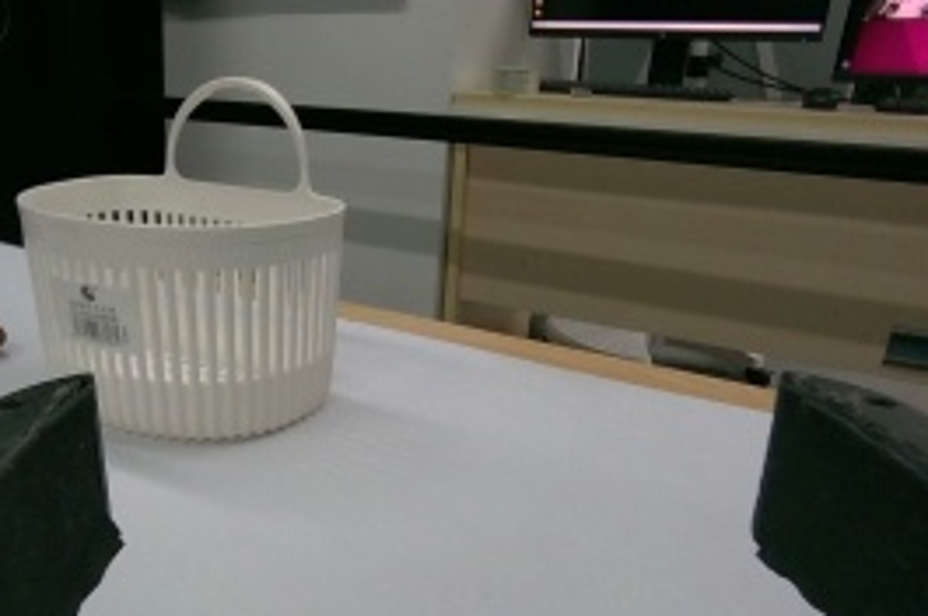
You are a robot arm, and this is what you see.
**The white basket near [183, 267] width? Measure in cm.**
16 cm

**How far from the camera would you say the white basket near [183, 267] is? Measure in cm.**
31 cm

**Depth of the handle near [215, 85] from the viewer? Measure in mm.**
389 mm

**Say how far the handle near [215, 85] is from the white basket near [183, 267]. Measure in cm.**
13 cm

